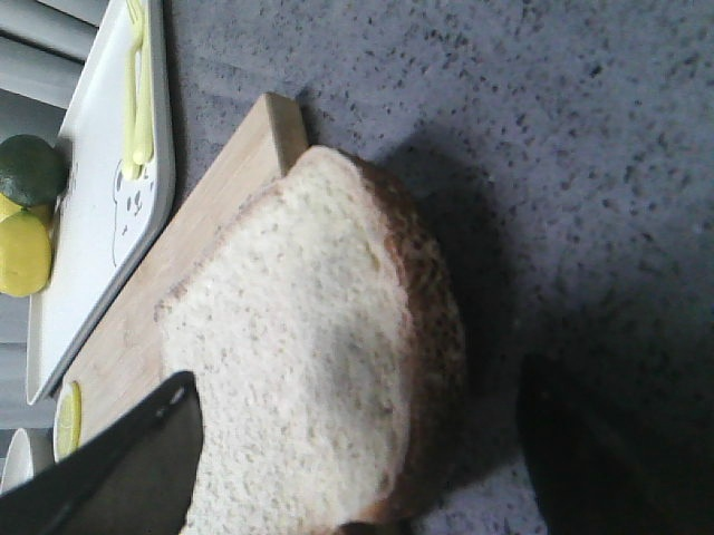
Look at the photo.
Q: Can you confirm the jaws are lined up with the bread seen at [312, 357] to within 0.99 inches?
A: Yes.
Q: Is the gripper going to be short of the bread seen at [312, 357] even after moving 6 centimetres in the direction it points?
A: No.
